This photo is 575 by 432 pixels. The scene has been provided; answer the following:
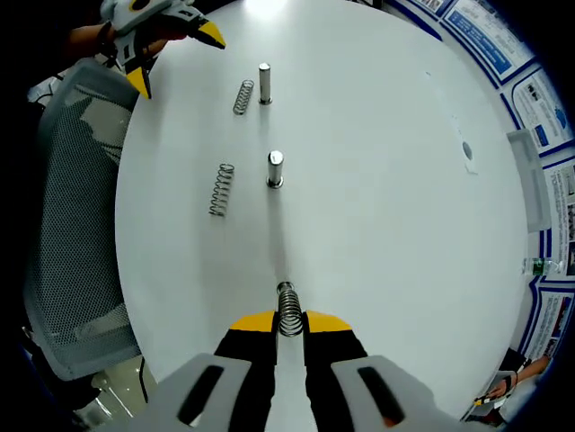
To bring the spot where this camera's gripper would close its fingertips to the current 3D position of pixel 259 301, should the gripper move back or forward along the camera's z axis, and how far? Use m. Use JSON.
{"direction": "forward", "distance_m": 0.049}

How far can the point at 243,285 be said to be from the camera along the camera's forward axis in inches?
6.88

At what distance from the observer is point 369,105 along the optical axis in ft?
0.696

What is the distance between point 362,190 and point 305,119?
0.106 metres

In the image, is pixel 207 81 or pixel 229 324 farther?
pixel 207 81

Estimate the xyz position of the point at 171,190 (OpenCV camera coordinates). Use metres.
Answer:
(-0.132, -0.035, 0.177)

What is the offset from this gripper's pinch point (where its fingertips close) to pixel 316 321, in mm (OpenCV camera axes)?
(9, -10, -36)

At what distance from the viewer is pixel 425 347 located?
18.6 centimetres

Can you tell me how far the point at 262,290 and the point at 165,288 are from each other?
11.0cm

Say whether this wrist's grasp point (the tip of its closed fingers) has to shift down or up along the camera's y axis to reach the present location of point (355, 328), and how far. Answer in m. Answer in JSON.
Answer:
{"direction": "down", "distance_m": 0.058}

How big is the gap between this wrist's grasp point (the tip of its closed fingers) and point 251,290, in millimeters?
66

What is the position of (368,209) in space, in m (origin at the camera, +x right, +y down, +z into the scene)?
(0.085, -0.014, 0.195)

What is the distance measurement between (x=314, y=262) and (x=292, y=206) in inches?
2.32

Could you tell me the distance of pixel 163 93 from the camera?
18.7 cm

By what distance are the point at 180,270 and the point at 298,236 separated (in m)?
0.130

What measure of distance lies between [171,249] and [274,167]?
0.454 ft

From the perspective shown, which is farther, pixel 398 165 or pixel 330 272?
pixel 398 165

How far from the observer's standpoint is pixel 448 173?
0.712 ft

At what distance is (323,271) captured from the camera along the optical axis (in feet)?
0.602

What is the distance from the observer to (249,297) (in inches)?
6.85

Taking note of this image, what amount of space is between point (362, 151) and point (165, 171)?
0.230m

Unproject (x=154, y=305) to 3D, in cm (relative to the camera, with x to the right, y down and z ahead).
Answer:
(-15.7, 9.6, 16.2)

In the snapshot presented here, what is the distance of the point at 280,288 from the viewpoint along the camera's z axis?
175mm

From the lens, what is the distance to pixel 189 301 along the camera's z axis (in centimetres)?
16.7
